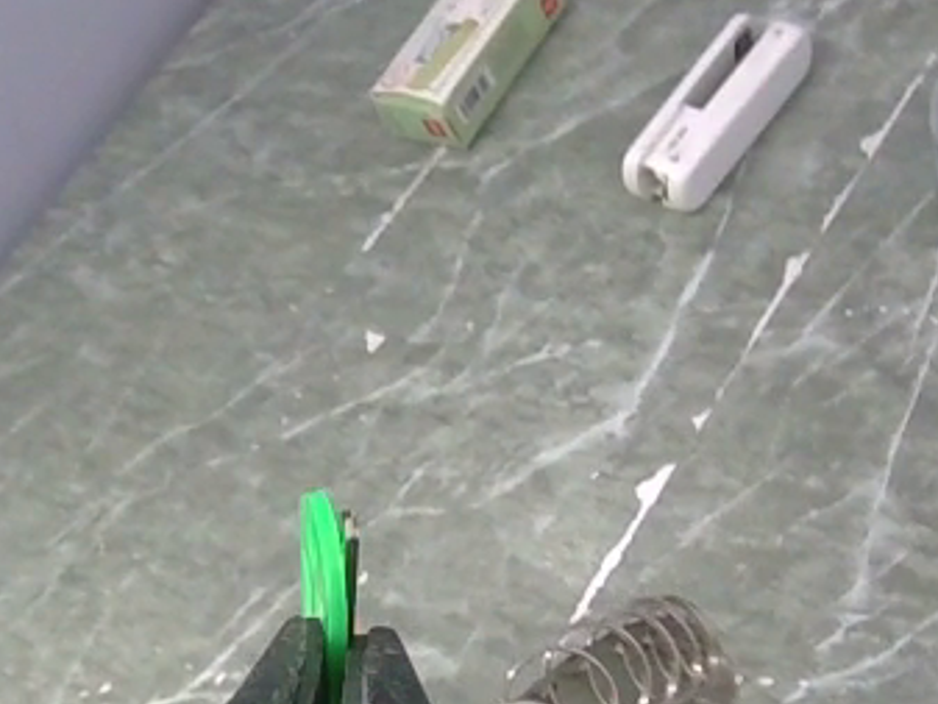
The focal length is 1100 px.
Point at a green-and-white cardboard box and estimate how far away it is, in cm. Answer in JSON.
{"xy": [474, 40], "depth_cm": 59.1}
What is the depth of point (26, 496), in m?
0.632
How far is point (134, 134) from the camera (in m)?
0.759
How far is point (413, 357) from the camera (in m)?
0.553
